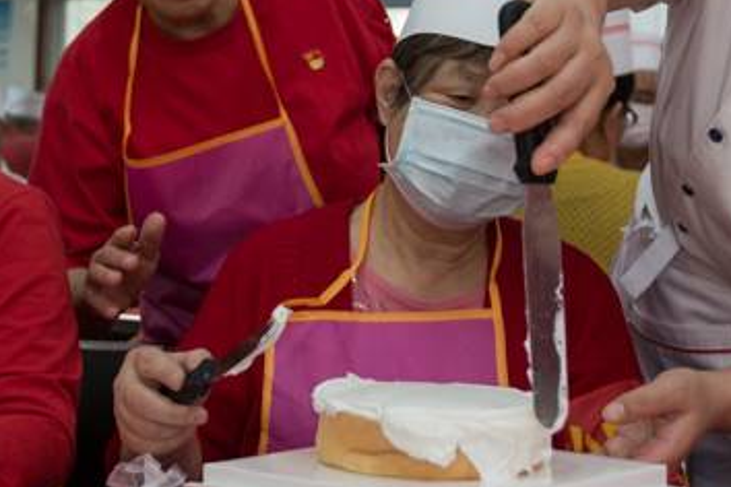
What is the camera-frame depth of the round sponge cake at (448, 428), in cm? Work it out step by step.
Edge pixels: (317, 424), (551, 440)
True size parallel to the image plane ≈ 21.0 cm
Size in pixels = √((551 - 317)² + (440 - 424)²) = 235 px
Focal length ≈ 1390 px
Depth = focal length · true size / size in pixels = 1390 · 21.0 / 235 = 124.2 cm
